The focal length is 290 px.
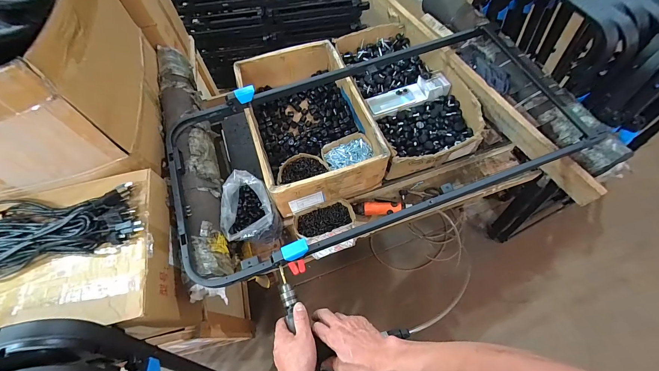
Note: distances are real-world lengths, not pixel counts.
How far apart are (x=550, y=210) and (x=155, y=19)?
83.06 inches

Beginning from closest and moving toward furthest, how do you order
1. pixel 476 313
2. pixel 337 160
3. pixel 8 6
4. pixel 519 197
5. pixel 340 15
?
pixel 8 6
pixel 337 160
pixel 519 197
pixel 476 313
pixel 340 15

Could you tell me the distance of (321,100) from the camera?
1080 mm

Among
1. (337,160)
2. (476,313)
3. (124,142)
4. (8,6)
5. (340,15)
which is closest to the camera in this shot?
(8,6)

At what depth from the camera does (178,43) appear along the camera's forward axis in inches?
45.59

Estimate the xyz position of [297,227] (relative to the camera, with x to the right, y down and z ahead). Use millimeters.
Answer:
(-95, 126, 864)

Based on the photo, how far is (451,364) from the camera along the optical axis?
1.377 ft

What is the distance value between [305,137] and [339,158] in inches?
6.80

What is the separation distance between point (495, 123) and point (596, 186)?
1.135ft

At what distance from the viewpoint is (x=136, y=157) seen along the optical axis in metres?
0.720

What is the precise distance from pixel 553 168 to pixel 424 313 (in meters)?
0.813

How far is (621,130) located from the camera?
810 mm

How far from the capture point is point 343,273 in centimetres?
147.7

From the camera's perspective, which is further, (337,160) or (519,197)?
(519,197)

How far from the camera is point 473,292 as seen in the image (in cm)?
146.7

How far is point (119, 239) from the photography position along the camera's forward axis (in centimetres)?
61.4

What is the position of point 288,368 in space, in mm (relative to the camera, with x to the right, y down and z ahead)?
(-70, 310, 492)

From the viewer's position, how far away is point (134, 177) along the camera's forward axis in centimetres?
69.5

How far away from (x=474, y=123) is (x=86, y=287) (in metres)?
1.086

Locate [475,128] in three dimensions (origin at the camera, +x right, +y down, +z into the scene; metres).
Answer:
(0.461, -0.179, 0.918)

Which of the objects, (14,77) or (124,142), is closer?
(14,77)

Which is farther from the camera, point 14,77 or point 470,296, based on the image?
point 470,296

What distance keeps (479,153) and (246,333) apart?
1125 millimetres
